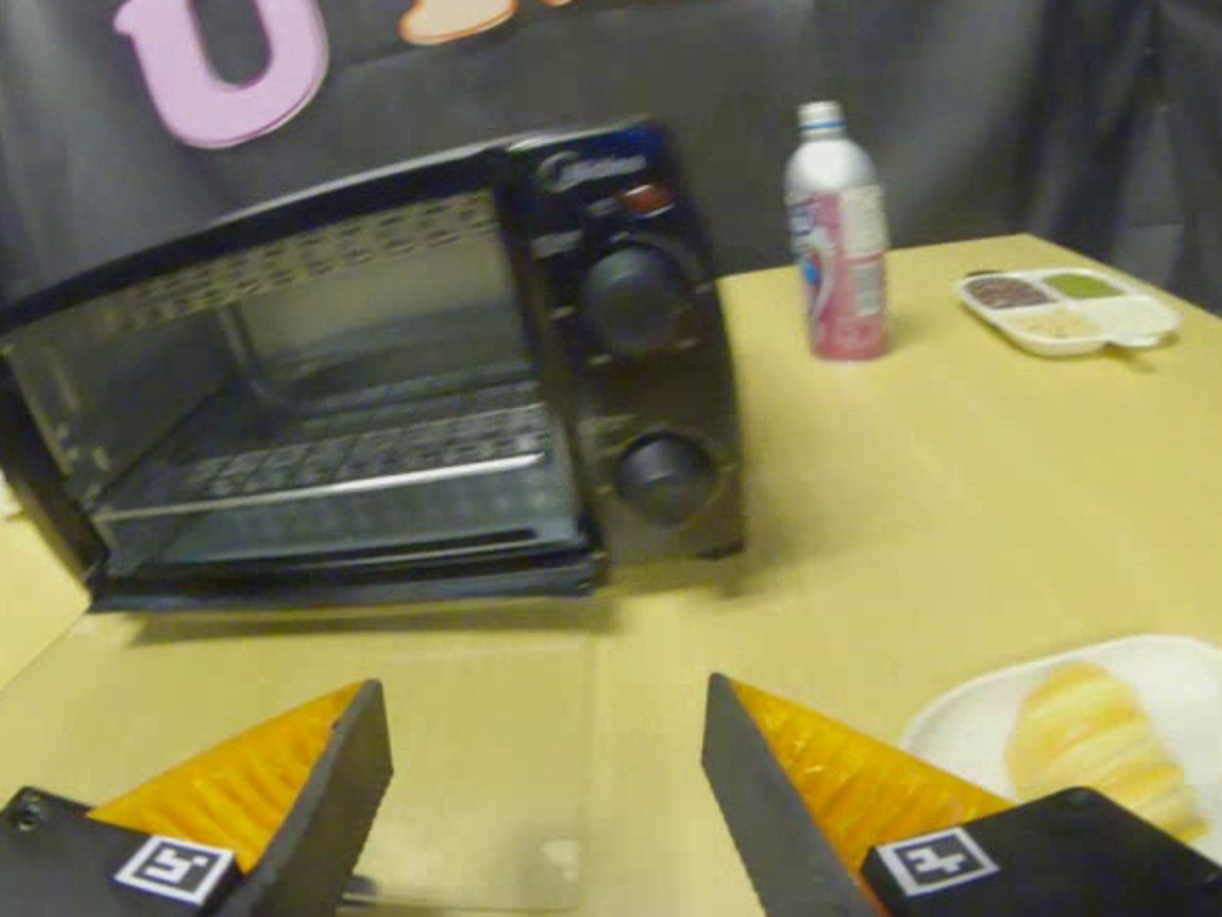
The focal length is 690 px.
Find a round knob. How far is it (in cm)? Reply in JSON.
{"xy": [634, 284], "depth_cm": 19.7}
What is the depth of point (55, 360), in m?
0.271
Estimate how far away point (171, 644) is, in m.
0.297
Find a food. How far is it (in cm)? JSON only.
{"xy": [1082, 737], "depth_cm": 14.2}
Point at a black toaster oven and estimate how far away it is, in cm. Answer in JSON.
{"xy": [362, 390], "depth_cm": 44.7}
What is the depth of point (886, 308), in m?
0.420
